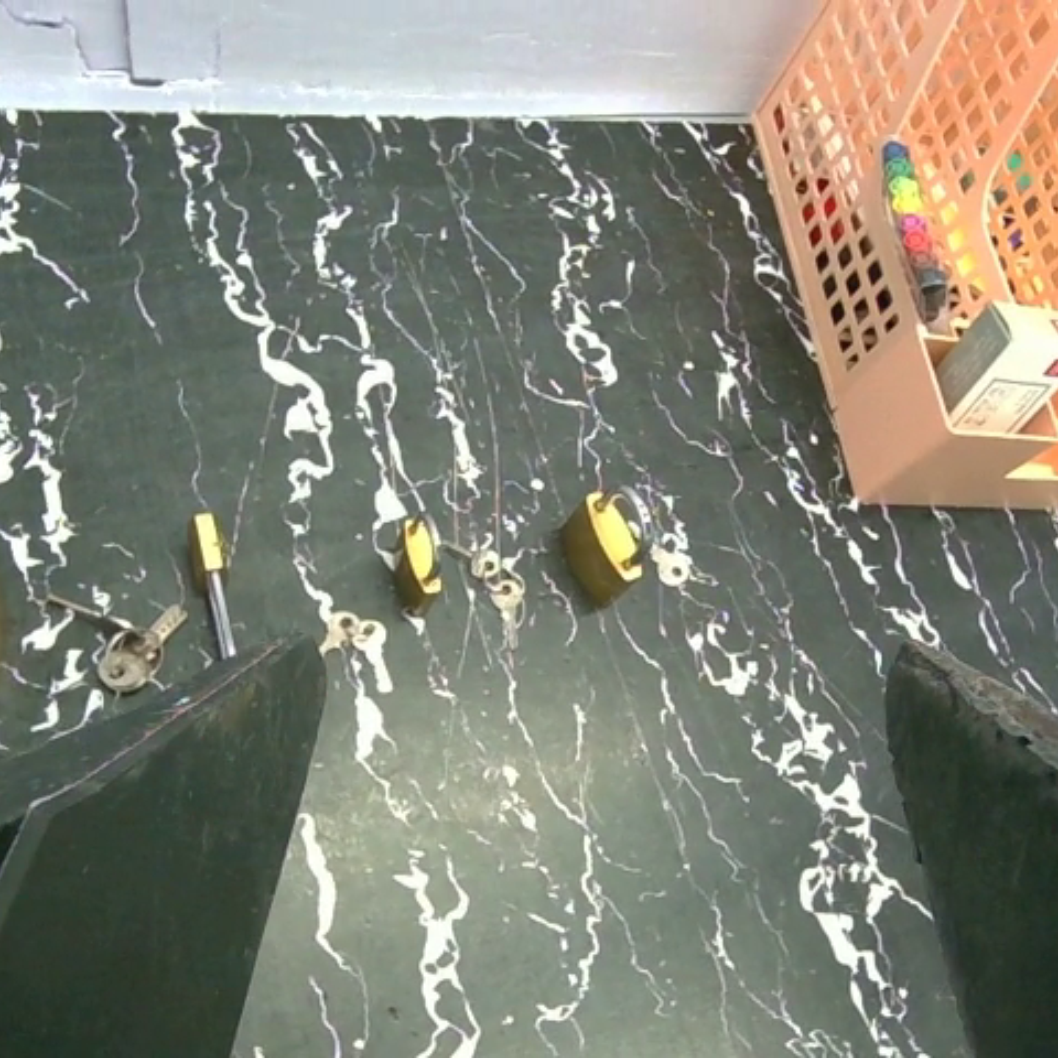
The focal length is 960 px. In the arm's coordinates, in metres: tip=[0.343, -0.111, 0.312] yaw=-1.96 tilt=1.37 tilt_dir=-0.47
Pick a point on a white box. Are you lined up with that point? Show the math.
White box: pixel (1021, 351)
Going straight down, the gripper lands at: (339, 882)
Error right in the picture ≈ 0.299 m
Error up in the picture ≈ 0.263 m
Picture right, in the arm's axes = (cos(yaw), sin(yaw)) = (cos(-1.96), sin(-1.96)) = (-0.379, -0.925)
Picture up, in the arm's axes = (-sin(yaw), cos(yaw)) = (0.925, -0.379)
Move = error right * picture right + error up * picture up = 0.299 * (-0.379, -0.925) + 0.263 * (0.925, -0.379) = (0.130, -0.376) m
Target = tip + move = (0.343, -0.111) + (0.130, -0.376) = (0.473, -0.487) m
Distance to move = sqrt(0.130^2 + (-0.376)^2) = 0.398 m
Lined up (within 0.02 m)? 0.398 >= 0.02, so no
